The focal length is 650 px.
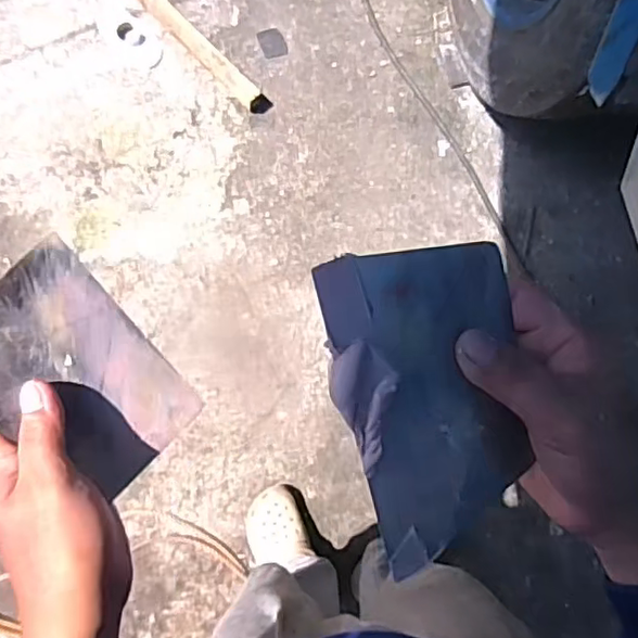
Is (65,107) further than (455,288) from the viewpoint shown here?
Yes

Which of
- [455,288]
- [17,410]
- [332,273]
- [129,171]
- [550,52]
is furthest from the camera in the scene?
[129,171]

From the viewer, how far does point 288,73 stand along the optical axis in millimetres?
1579

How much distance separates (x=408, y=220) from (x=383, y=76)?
1.221ft

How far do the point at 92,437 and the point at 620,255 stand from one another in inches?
62.33

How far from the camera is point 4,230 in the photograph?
145.5cm

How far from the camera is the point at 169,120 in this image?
152.3cm

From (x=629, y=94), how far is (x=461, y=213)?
22.42 inches

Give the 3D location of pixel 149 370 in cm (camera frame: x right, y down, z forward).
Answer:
(-10.6, 3.2, 40.2)

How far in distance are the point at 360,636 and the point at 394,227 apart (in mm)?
1115

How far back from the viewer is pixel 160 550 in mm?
1352

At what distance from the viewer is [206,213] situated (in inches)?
58.92

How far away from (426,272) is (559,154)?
1535 millimetres

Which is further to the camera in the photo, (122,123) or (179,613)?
(122,123)

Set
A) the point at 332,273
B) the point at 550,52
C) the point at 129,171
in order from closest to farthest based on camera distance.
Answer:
1. the point at 332,273
2. the point at 550,52
3. the point at 129,171

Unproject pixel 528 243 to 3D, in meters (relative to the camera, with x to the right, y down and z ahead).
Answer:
(0.523, -0.188, 1.611)

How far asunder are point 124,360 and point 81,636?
0.15 metres

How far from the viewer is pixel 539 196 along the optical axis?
1635mm

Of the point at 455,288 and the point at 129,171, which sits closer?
the point at 455,288

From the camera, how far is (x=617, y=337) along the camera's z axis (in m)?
1.65

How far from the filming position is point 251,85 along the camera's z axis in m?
1.54

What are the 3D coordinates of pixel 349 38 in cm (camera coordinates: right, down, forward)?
(7.7, -70.0, 161.3)

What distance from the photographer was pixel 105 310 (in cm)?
38.5
